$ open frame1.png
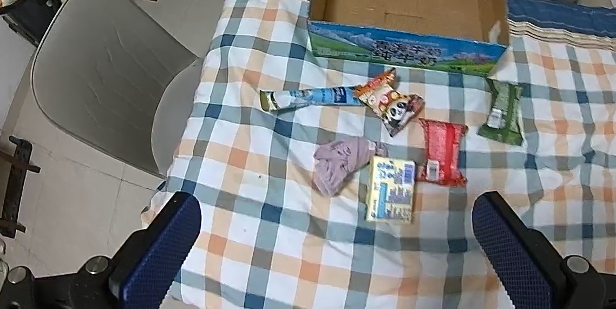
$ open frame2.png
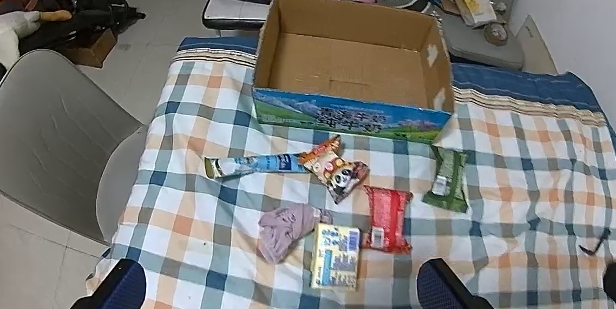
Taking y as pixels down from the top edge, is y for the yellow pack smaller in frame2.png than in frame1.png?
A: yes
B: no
B
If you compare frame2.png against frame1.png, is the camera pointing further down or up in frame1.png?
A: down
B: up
A
